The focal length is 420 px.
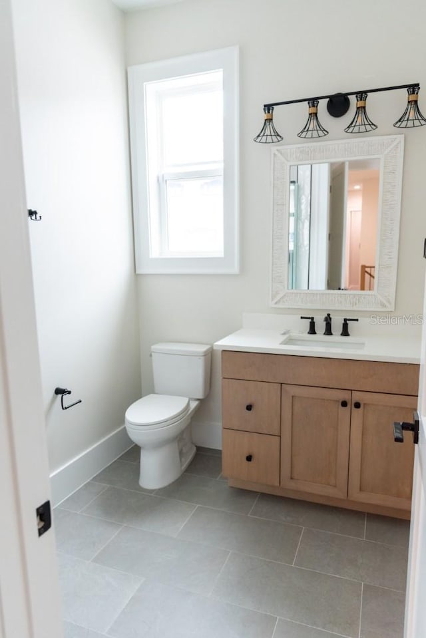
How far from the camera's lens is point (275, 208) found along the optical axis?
8.48 feet

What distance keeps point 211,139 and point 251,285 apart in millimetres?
1031

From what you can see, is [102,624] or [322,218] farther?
[322,218]

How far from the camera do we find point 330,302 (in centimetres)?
254

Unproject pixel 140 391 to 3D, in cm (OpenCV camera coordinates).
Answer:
(-55, 55, 317)

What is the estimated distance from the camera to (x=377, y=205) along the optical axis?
2365 mm

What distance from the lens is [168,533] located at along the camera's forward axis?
2.07 meters

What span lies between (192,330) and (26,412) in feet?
7.54

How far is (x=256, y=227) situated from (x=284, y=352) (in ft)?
3.01

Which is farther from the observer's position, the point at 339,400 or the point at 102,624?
the point at 339,400

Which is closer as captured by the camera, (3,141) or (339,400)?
(3,141)

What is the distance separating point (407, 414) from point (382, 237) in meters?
1.00

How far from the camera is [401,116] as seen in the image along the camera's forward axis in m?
2.20

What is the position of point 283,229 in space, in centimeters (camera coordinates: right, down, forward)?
(44, -55, 259)

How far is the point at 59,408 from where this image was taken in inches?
91.8

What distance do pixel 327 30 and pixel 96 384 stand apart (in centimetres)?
248

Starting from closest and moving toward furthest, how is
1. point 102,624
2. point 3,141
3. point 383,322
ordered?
point 3,141 → point 102,624 → point 383,322

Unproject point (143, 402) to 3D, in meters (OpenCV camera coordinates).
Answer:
(-0.43, 0.52, 2.59)

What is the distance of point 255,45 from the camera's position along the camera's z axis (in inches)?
98.3

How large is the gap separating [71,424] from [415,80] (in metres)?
2.68

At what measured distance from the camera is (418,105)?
2.21 meters

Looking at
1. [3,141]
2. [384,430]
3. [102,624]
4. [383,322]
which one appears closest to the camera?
[3,141]

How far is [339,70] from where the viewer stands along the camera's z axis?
2352 mm
